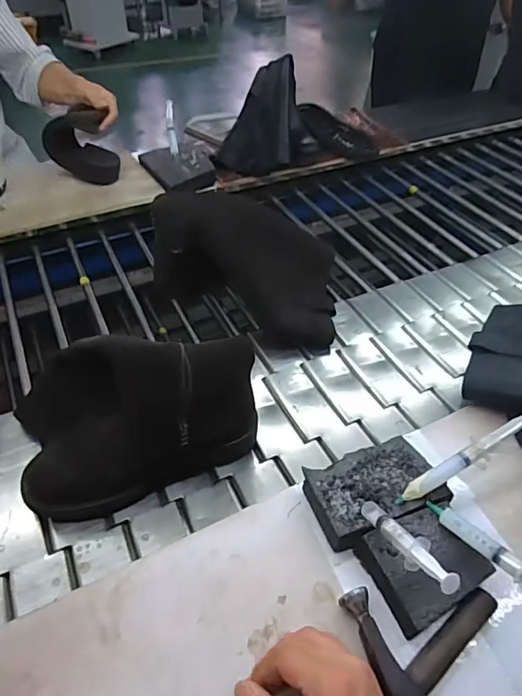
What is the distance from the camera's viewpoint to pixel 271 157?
3.400 ft

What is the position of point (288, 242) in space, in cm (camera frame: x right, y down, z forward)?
(4.2, -16.4, 76.1)

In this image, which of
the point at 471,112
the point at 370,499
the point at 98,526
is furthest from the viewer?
the point at 471,112

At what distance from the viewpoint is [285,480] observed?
0.599m

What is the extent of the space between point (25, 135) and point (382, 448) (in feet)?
4.010

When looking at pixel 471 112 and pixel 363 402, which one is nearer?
pixel 363 402

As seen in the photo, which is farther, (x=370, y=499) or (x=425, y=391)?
(x=425, y=391)

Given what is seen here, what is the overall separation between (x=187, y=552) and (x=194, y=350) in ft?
0.652

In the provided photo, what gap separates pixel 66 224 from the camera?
970mm

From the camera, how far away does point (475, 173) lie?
1272mm

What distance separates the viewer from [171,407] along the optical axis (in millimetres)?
522

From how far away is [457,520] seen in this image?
0.461 meters

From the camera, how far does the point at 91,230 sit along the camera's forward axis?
0.990 metres

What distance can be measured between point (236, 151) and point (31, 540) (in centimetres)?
86.5

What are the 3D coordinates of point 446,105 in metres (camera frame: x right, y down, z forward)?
(0.598, -0.784, 1.589)

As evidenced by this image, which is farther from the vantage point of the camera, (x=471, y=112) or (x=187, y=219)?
(x=471, y=112)

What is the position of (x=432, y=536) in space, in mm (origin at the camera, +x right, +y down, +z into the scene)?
(160, 177, 462)

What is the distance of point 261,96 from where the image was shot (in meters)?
1.107

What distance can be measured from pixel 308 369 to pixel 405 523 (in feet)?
1.006

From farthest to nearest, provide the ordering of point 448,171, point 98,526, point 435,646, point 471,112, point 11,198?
point 471,112
point 448,171
point 11,198
point 98,526
point 435,646

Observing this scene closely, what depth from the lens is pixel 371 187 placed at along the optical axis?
117.2 centimetres

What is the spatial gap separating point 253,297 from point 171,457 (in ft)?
1.029

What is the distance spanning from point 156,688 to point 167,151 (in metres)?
0.988
